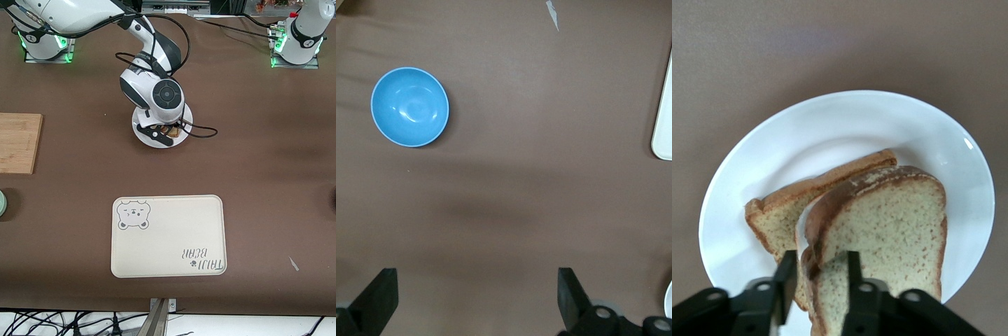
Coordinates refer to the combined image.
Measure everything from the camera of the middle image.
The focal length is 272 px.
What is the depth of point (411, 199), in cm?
55.2
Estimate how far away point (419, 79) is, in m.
0.474
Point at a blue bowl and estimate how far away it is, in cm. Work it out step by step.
Location: (410, 106)
Edge pixels: (410, 67), (410, 147)
Apparent span = 147 - 67 = 80 px
Actual span ≈ 13.6 cm
Depth = focal length × actual span / apparent span = 272 × 13.6 / 80 = 46.2 cm
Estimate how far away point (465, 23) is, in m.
0.484
